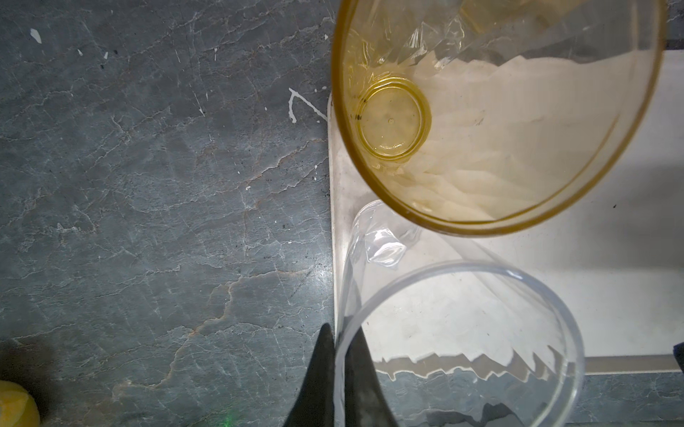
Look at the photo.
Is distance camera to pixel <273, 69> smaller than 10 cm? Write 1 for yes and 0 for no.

0

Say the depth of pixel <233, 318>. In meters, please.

Roughly 0.239 m from the viewpoint.

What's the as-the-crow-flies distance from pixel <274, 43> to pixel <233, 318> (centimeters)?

23.7 cm

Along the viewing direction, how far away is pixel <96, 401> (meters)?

It's about 0.262 m away.

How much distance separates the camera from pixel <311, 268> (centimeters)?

The camera is 22.7 cm from pixel <311, 268>.

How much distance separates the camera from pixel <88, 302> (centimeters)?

I'd estimate 23.7 cm.

